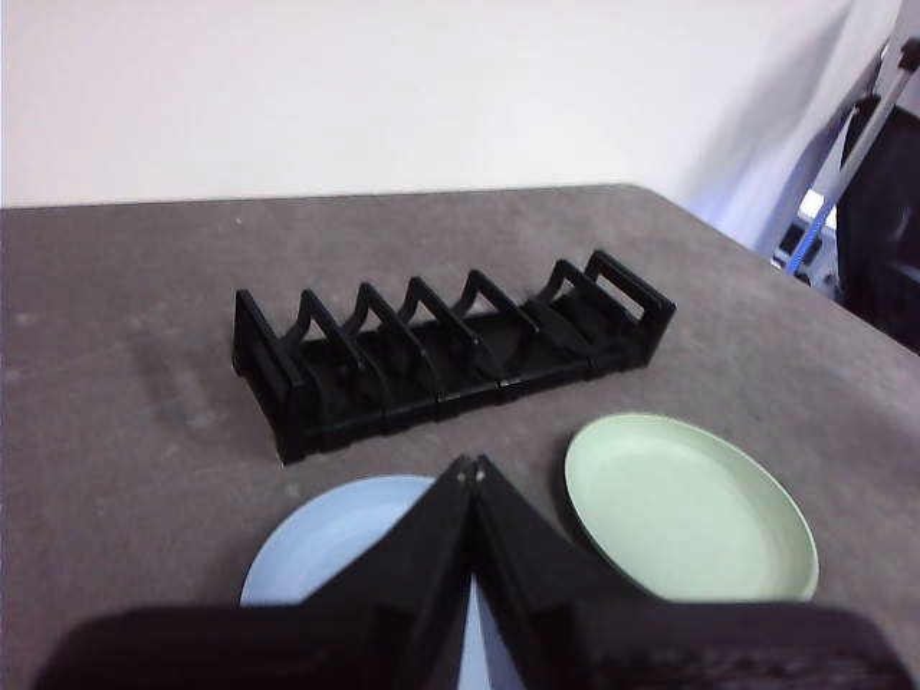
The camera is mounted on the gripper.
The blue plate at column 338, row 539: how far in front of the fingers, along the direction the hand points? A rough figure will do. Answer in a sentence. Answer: The remaining forward travel before the fingers are even with the blue plate at column 338, row 539 is 24 cm.
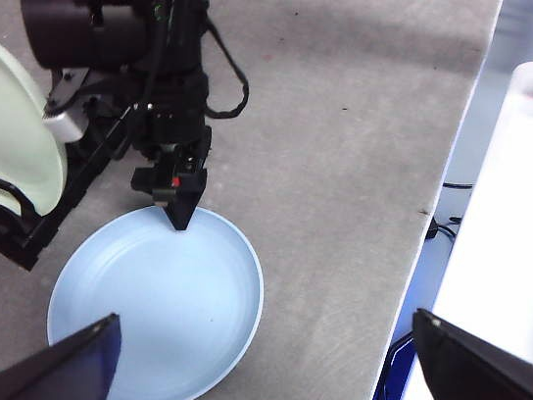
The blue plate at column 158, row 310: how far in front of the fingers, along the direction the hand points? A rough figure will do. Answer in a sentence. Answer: The remaining forward travel before the fingers are even with the blue plate at column 158, row 310 is 26 cm.
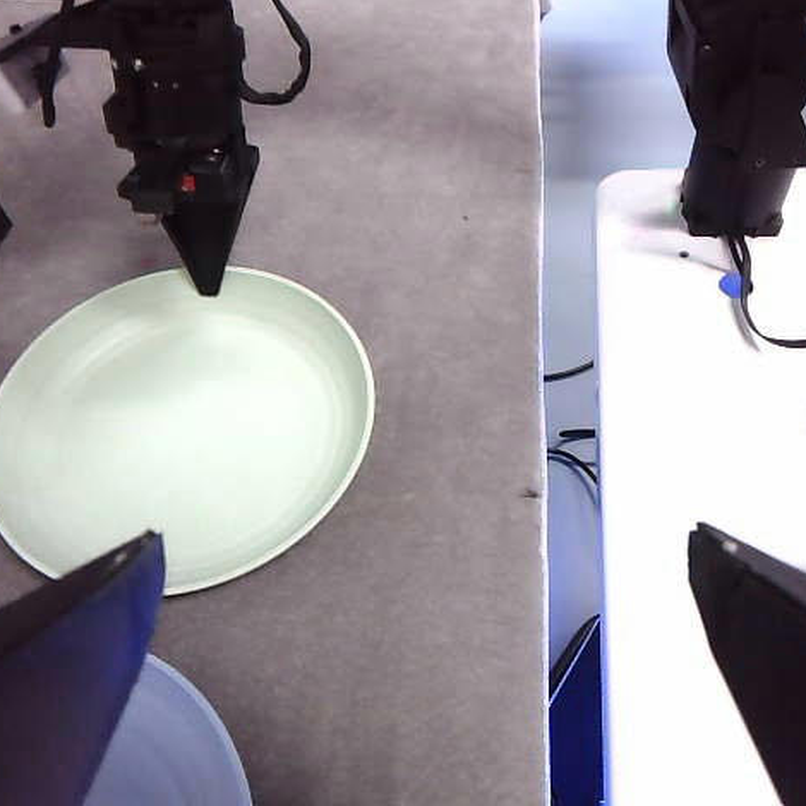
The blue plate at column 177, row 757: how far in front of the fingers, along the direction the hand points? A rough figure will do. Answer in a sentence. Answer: The remaining forward travel before the fingers are even with the blue plate at column 177, row 757 is 14 cm.
